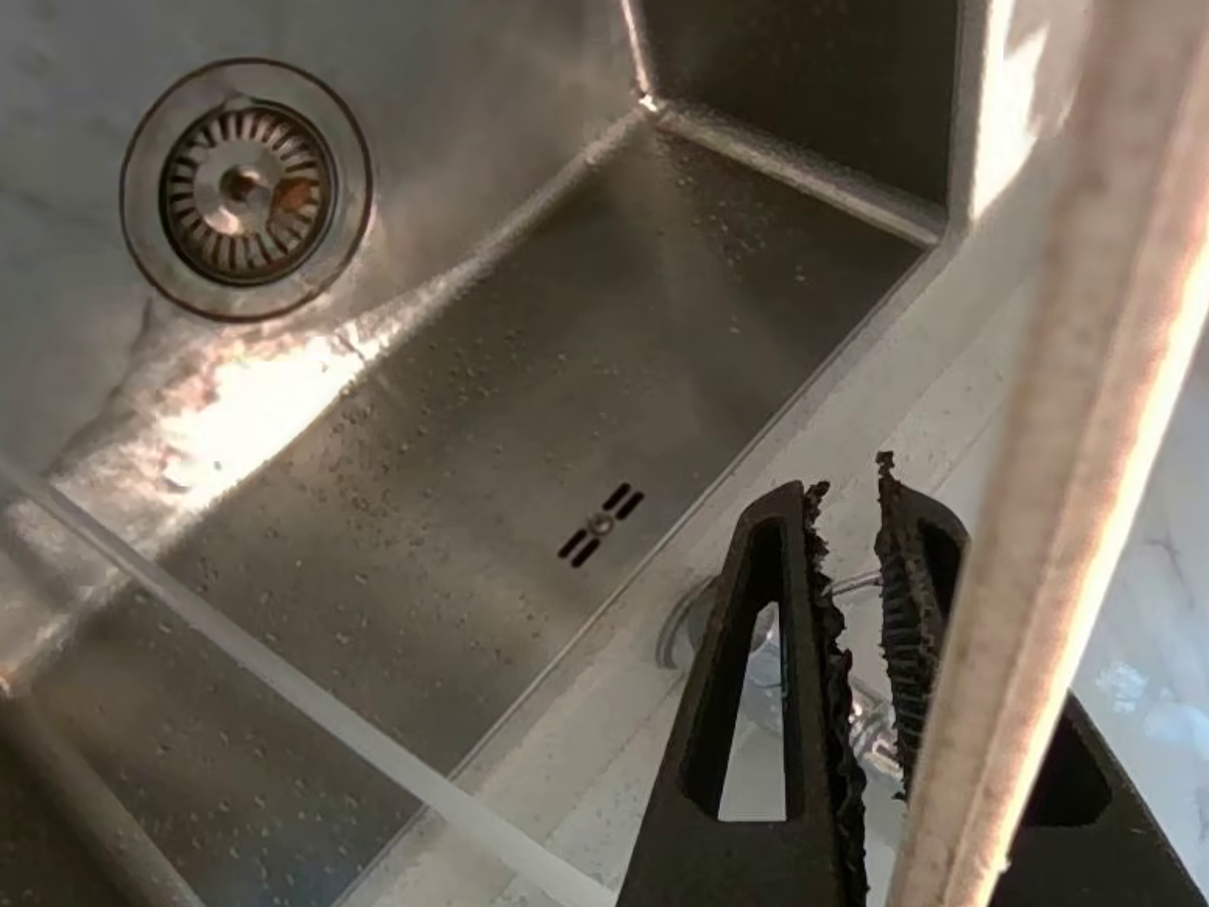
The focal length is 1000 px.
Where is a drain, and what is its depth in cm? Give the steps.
Location: (245, 164)
Edges: (246, 61), (246, 318)
Apparent size = 318 - 61 = 257 px
Actual size ~ 11.2 cm
Distance = focal length * actual size / apparent size = 1000 * 11.2 / 257 = 43.6 cm
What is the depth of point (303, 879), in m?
0.423
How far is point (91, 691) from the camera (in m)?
0.461
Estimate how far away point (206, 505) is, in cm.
49.3
